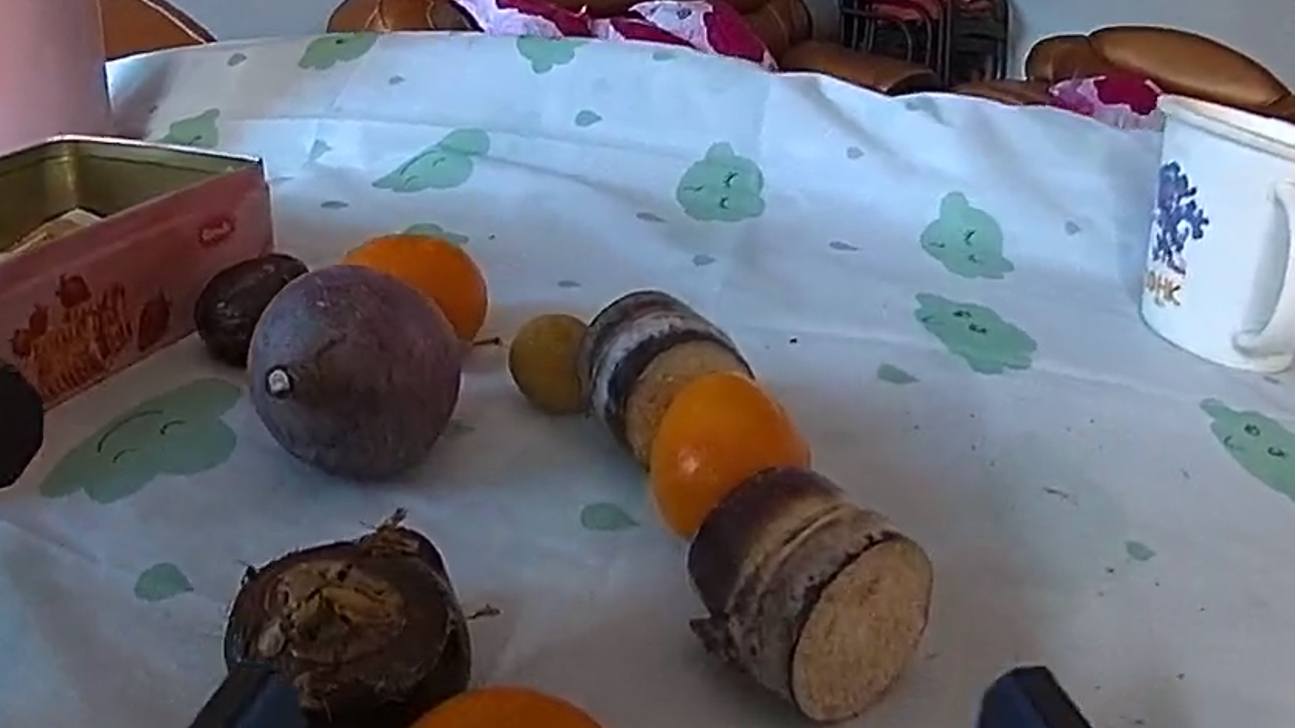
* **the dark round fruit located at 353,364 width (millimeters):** 50
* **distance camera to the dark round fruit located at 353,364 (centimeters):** 20.1
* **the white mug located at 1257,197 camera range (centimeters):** 29.5
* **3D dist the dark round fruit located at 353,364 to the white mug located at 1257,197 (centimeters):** 31.6
